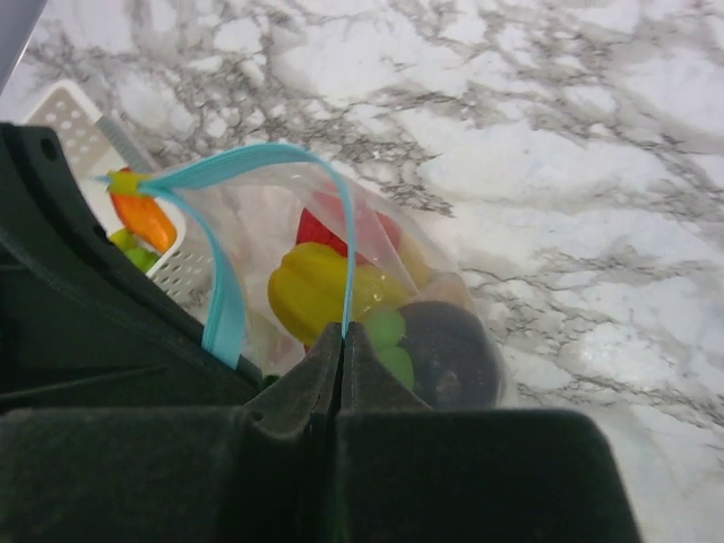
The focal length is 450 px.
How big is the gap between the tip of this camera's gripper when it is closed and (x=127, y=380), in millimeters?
75

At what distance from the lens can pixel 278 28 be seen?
1.459ft

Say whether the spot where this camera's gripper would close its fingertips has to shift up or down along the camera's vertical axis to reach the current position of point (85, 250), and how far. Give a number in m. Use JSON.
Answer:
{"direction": "up", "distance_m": 0.027}

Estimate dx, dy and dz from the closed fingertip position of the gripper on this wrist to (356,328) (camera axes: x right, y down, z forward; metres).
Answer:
(0.004, -0.003, -0.014)

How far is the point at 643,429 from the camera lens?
333 millimetres

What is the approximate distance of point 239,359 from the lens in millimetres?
162

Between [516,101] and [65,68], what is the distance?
1.646 ft

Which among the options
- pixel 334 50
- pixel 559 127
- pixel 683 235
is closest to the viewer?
pixel 683 235

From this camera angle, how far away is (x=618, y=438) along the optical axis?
1.103ft

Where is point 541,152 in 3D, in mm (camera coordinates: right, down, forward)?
(148, -102, 372)

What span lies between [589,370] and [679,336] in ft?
0.23

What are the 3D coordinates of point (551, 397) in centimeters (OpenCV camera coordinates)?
(14.8, 9.8, 35.0)

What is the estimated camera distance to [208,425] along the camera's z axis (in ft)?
0.11

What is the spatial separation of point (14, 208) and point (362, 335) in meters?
0.10

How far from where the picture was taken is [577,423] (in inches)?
1.32

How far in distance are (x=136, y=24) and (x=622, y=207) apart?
531 millimetres

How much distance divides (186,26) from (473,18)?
30.2 centimetres

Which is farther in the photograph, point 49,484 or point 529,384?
point 529,384

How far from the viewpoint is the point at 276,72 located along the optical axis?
0.44 m

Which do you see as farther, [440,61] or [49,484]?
[440,61]

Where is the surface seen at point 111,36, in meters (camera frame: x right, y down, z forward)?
(-0.286, -0.268, 0.496)

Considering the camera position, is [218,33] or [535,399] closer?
[535,399]

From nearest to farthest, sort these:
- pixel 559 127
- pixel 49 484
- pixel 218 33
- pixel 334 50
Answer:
1. pixel 49 484
2. pixel 559 127
3. pixel 334 50
4. pixel 218 33

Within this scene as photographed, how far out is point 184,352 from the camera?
0.15 meters

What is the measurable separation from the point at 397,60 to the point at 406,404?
399mm

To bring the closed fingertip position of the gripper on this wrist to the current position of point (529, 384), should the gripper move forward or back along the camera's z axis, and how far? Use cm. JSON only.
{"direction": "forward", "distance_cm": 20.6}

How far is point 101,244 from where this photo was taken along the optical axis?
15.0 cm
